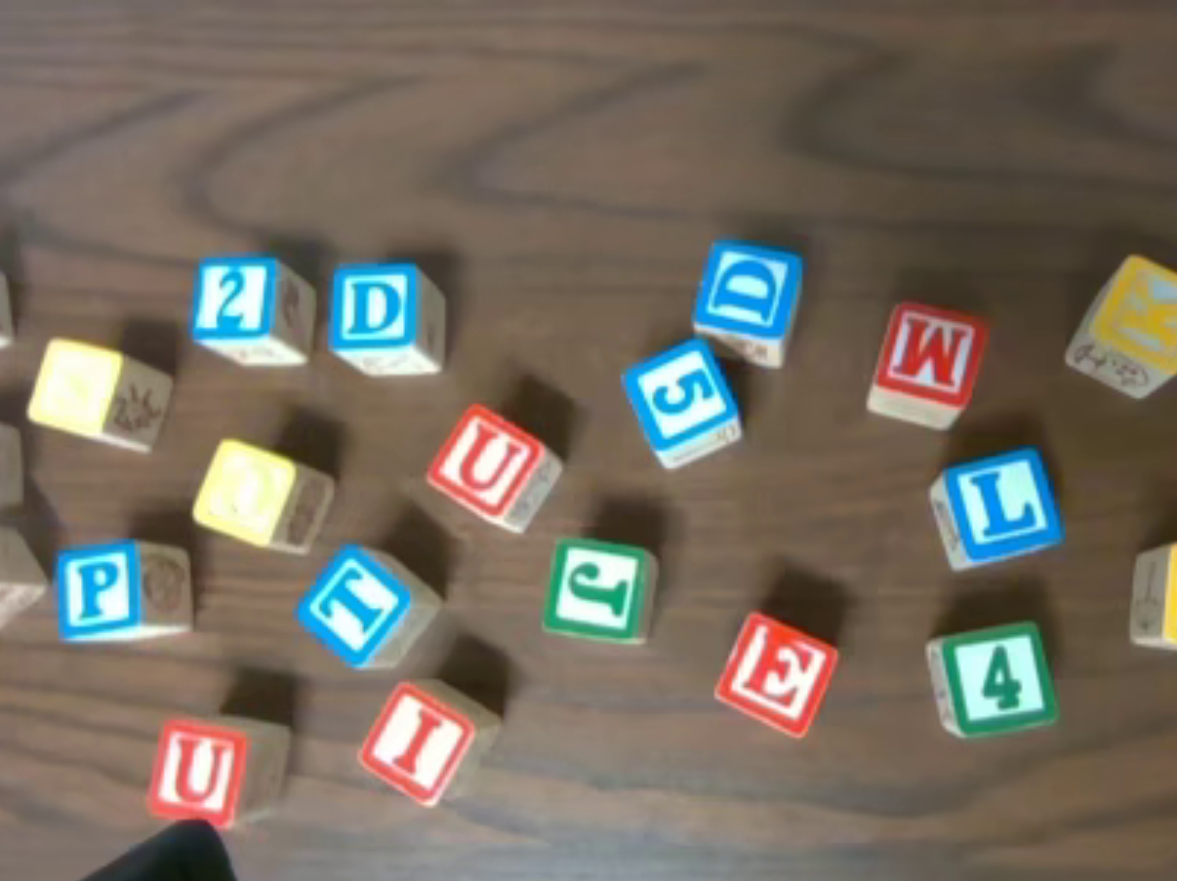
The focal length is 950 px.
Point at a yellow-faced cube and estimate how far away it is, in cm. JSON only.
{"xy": [101, 393], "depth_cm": 33.2}
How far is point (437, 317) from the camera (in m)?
0.344
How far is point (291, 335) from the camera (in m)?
0.341
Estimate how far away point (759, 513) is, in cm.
33.1
